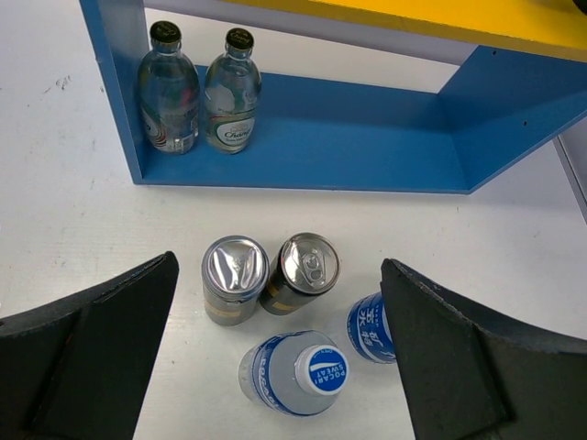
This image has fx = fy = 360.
### How much distance lies between the surface at (x=94, y=168) and the surface at (x=514, y=111), point to point (cm)? A rough figure will do.
56 cm

### How far does the camera sit from the surface at (x=94, y=168) (cm)? A rough figure will do.
45 cm

### Are the camera and the surface at (x=147, y=192) less than 76 cm apart?
yes

### Check whether the surface at (x=514, y=111) lies at a greater depth than the surface at (x=525, y=192).
no

### Distance from camera to the surface at (x=78, y=170) minus distance to the surface at (x=421, y=423): what is it (cm)? A rough figure will do.
34 cm

### Camera-to-surface at (x=406, y=420) range (cm)? A rough figure will do.
42 cm

### Using depth, how far is the surface at (x=78, y=170) from the surface at (x=406, y=420) (cm)? A rough figure will do.
50 cm

### How far is the surface at (x=147, y=192) from the surface at (x=525, y=192) (cm)? A rough figure will do.
62 cm

